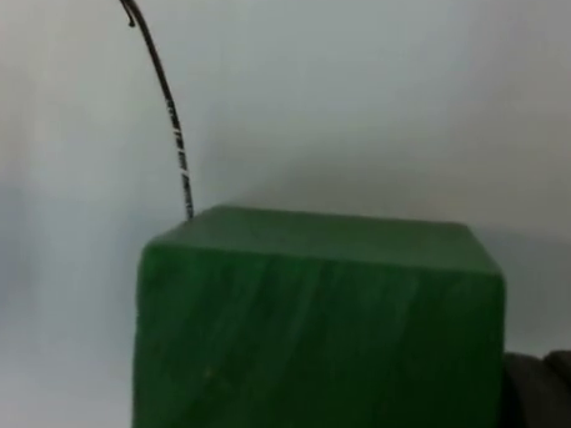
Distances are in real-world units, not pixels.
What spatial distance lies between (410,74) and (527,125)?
0.024 meters

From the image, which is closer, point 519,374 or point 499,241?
point 519,374

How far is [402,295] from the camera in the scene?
0.104 m

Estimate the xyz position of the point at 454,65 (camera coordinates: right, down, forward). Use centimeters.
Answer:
(3.2, -2.8, 14.5)

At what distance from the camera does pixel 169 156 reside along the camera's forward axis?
0.154 meters

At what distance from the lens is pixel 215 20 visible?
0.150 m

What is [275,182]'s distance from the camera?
5.98 inches

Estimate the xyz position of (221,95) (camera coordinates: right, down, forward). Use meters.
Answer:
(-0.013, -0.024, 0.152)

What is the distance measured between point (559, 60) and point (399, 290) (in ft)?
0.214

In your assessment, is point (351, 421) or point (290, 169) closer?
point (351, 421)

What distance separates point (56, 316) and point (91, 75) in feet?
0.169

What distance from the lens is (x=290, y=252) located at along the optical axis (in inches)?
4.22

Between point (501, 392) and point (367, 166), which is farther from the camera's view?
point (367, 166)

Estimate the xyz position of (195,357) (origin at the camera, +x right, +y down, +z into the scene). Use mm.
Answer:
(-13, 20, 107)

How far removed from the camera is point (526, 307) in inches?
5.82

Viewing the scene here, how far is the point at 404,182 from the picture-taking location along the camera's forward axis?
0.488ft

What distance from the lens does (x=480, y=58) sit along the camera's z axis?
0.475 ft

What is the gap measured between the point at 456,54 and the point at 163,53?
0.057 meters

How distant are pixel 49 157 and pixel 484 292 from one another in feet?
0.315

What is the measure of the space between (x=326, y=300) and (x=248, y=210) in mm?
48

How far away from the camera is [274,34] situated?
0.149 meters
